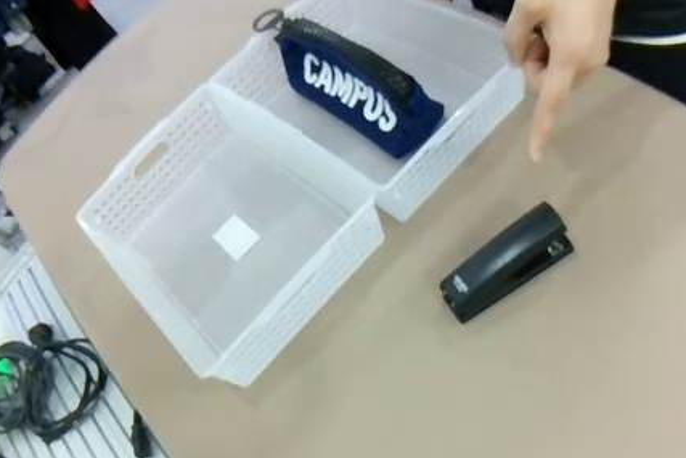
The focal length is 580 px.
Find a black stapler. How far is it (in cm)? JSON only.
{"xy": [534, 243], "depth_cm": 44.5}
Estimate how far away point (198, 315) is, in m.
0.581
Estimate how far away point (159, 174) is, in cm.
63.7
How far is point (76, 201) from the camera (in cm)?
72.9
